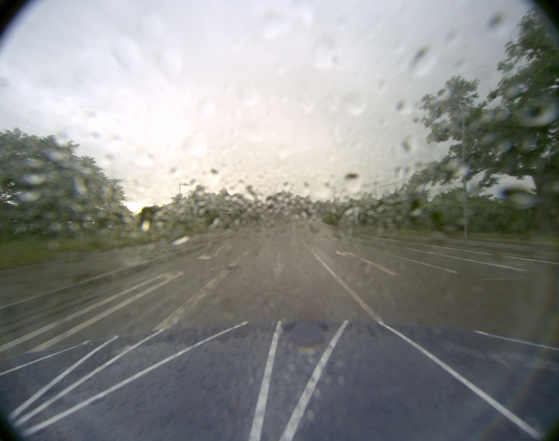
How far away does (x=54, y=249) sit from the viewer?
29.6ft

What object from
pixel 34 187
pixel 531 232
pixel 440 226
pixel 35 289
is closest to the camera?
pixel 35 289

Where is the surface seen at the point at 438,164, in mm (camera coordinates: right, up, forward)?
(12934, 4766, 16126)

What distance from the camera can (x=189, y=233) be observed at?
1844 cm

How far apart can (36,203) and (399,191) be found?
38.1m

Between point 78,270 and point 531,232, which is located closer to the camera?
point 78,270

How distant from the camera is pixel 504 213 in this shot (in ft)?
75.0

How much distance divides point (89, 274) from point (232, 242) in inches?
369

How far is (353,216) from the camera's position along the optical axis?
96.6ft

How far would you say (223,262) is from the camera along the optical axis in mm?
8058

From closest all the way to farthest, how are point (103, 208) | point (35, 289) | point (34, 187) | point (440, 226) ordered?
point (35, 289) < point (34, 187) < point (103, 208) < point (440, 226)

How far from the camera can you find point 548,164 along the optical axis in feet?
34.0

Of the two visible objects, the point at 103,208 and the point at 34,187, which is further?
the point at 103,208

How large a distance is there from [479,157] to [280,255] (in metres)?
14.2

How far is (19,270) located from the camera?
6094 mm

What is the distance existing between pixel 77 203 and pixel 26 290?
14261 mm

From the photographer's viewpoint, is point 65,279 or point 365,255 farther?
point 365,255

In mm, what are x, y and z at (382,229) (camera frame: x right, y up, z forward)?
(12590, -881, 24349)

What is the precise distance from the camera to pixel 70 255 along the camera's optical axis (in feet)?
27.8

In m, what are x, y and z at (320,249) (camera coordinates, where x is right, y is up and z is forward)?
(2.21, -1.50, 10.94)

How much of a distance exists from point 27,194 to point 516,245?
29291mm

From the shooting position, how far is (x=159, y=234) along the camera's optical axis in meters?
14.5

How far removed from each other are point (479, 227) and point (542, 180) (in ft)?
49.0
